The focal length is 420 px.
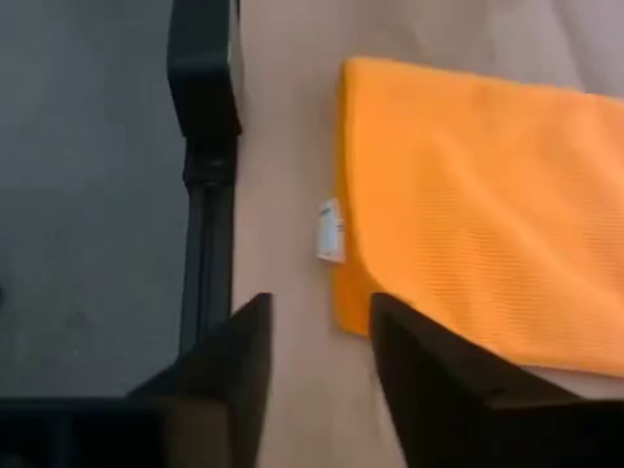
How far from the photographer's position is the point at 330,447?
0.507 ft

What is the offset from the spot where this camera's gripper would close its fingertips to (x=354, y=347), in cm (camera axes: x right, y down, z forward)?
(1.2, 2.7, 6.1)

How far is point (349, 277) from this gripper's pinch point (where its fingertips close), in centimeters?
7.1

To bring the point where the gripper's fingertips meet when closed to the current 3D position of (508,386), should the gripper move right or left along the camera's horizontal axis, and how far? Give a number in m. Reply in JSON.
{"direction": "right", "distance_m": 0.024}

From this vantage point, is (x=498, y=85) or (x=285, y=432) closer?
(x=285, y=432)

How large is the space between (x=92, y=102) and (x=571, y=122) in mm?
252

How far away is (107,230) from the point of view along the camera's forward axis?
0.179 metres

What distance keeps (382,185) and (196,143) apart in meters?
0.090

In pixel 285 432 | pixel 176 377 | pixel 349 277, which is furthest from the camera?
pixel 349 277

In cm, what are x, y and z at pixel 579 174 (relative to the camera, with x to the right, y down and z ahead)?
(13.4, -3.0, 21.9)

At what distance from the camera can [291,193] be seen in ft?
0.645

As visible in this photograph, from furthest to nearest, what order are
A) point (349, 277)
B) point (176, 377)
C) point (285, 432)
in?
point (349, 277)
point (285, 432)
point (176, 377)

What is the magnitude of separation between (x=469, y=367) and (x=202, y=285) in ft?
0.417

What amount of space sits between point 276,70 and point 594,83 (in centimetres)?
18.2

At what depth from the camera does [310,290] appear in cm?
17.8

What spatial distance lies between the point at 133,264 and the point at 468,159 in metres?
0.167

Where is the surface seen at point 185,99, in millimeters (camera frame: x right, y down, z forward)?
(-50, -53, 165)

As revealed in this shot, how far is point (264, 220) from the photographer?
7.46 inches

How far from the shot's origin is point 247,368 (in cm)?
7.0

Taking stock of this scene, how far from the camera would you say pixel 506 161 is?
21.7 centimetres

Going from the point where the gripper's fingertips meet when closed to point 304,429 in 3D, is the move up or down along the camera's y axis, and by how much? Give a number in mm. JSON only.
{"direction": "down", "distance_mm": 54}

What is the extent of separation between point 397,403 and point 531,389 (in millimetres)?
33

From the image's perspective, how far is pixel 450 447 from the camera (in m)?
0.068

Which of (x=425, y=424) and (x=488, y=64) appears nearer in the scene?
(x=425, y=424)

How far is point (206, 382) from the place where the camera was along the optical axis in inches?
2.40

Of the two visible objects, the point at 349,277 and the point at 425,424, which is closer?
the point at 425,424

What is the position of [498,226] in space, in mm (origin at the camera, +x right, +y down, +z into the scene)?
(86, -3, 200)
